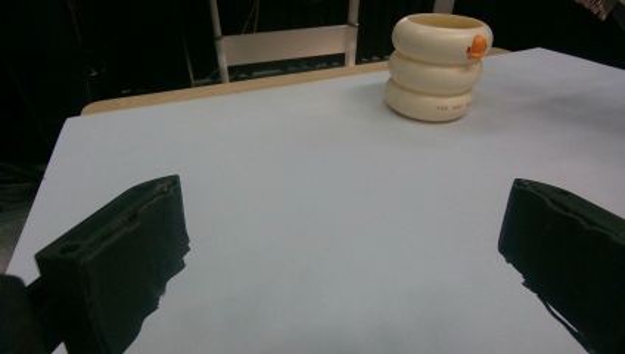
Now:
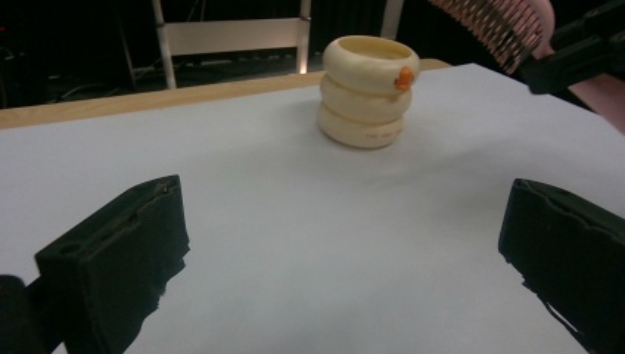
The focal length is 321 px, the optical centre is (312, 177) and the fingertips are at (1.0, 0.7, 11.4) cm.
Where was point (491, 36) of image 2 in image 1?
out of view
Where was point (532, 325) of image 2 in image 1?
out of view
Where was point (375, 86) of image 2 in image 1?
[446, 56]
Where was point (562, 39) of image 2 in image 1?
out of view
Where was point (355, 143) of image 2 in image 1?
[425, 117]
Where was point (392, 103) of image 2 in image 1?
[464, 73]
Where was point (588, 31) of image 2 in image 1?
out of view
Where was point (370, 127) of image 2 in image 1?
[441, 99]
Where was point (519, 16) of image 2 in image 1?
out of view
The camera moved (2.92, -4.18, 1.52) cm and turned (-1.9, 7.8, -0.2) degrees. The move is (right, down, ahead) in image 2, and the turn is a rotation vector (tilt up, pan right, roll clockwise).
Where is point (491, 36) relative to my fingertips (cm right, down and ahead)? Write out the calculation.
Same point in image 1: out of view, so can't triangulate
Depth by eye ≈ 20.7 cm
Right of the camera ≈ 11.7 cm
Down from the camera ≈ -9.2 cm
Offset = (right, down, depth) - fingertips = (11.7, -9.2, 20.7) - (1.0, 0.7, 11.4) = (10.7, -9.9, 9.3) cm
If I closed now, would that point be between the fingertips? no
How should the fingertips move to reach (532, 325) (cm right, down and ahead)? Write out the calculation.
Same point in image 1: out of view, so can't triangulate
Depth by eye ≈ 21.3 cm
Right of the camera ≈ 14.8 cm
Down from the camera ≈ 9.9 cm
Offset = (right, down, depth) - fingertips = (14.8, 9.9, 21.3) - (1.0, 0.7, 11.4) = (13.8, 9.2, 9.9) cm
If I closed now, would that point be between the fingertips? no
